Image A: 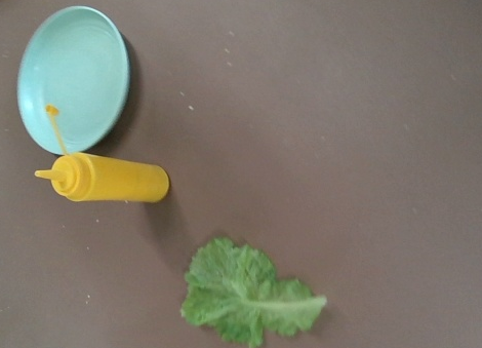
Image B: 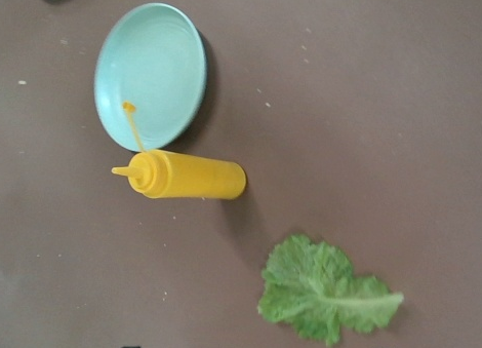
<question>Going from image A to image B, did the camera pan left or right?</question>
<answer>left</answer>
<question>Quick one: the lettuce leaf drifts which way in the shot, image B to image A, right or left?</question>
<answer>left</answer>
